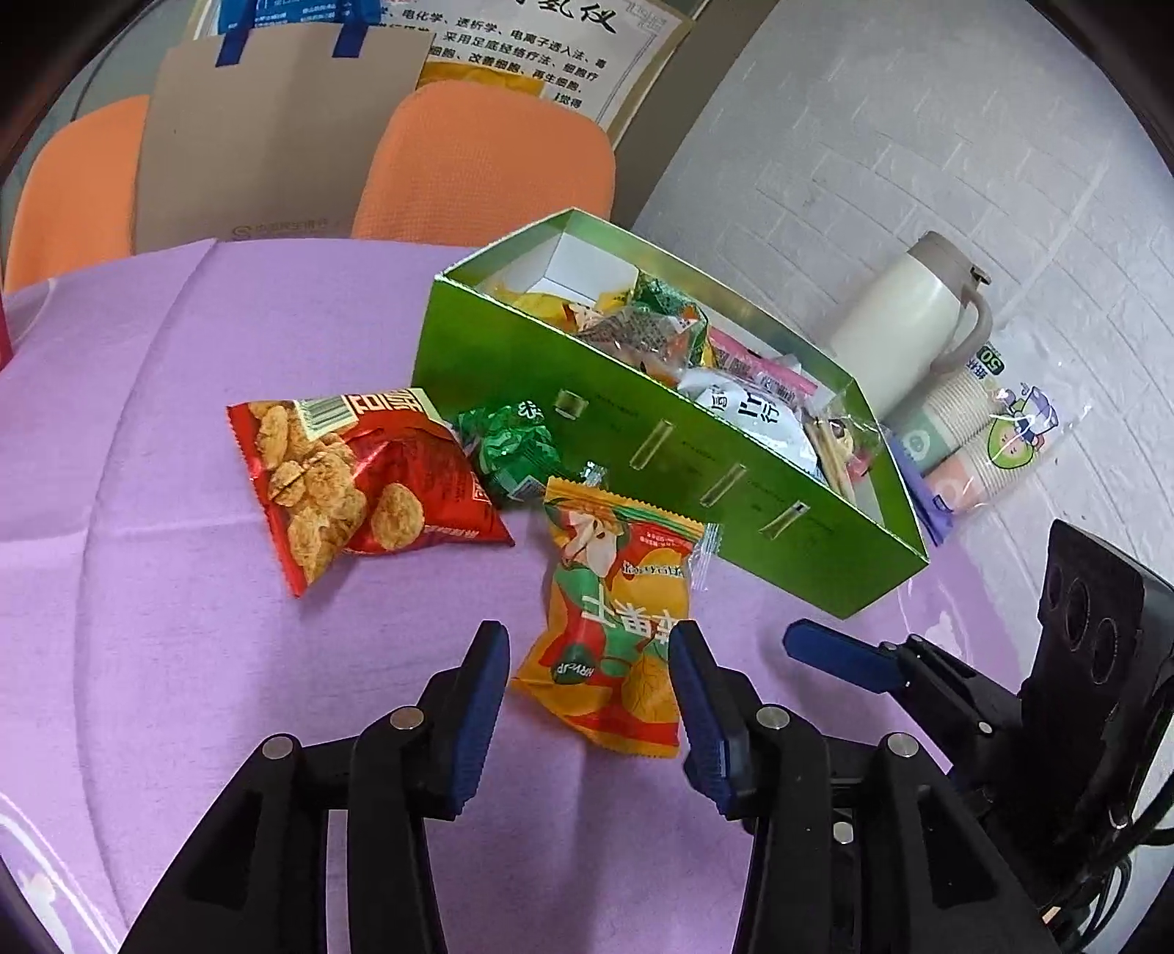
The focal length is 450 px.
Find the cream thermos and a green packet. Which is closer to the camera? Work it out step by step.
Cream thermos: pixel (910, 315), depth ≈ 37.0 cm
Green packet: pixel (511, 448), depth ≈ 16.0 cm
Depths: 16.0 < 37.0
Closer to the camera: green packet
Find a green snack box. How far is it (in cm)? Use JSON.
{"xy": [660, 470], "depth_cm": 19.5}
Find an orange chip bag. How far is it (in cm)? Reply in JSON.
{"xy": [608, 630], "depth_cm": 14.9}
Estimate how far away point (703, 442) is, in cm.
17.8
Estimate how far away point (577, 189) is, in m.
0.51
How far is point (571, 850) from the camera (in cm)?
11.9
